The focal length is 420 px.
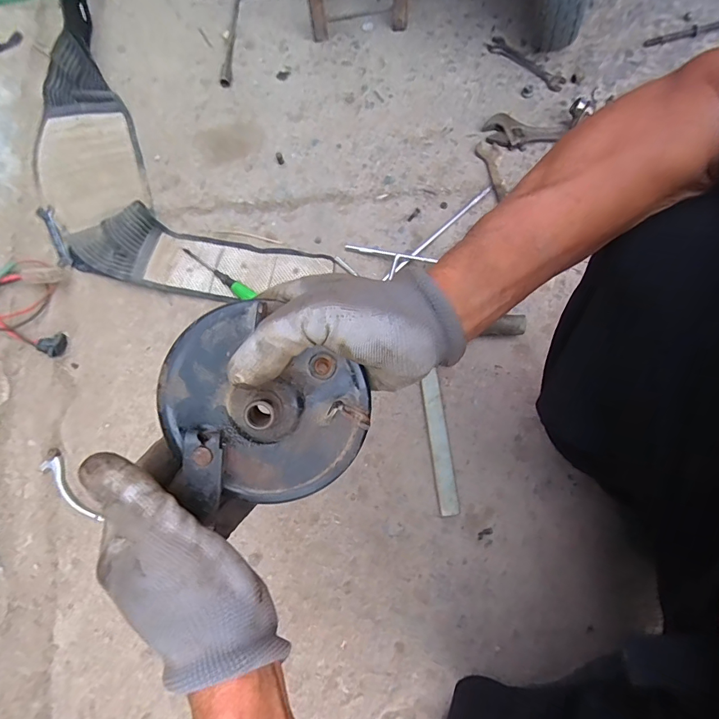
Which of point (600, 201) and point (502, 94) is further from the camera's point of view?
point (502, 94)

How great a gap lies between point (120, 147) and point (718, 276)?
953 mm

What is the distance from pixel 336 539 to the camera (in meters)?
0.583

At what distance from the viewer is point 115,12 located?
0.998m

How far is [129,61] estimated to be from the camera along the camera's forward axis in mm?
921

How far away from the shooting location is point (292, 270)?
2.349 feet

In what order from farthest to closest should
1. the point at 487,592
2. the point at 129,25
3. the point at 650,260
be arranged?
the point at 129,25
the point at 487,592
the point at 650,260

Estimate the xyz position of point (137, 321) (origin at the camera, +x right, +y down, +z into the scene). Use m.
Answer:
(-0.362, -0.059, 0.713)

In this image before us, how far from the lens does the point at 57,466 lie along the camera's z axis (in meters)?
0.626

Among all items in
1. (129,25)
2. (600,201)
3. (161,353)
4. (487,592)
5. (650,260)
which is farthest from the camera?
(129,25)

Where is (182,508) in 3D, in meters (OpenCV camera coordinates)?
(-0.090, 0.077, 0.218)

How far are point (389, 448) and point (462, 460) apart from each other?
0.108 m

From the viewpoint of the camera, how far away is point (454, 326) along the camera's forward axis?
0.798 ft

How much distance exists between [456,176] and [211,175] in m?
0.452

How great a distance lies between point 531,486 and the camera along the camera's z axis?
1.923 feet

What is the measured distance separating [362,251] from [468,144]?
12.36 inches

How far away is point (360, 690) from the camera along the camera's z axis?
1.688 feet

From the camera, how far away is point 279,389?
0.827 ft

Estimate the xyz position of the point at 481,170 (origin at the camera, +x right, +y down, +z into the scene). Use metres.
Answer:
(0.229, -0.349, 0.787)

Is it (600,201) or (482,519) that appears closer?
(600,201)

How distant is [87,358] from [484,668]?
28.99 inches

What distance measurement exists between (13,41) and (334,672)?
4.321ft

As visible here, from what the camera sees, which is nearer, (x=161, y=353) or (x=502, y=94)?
(x=161, y=353)
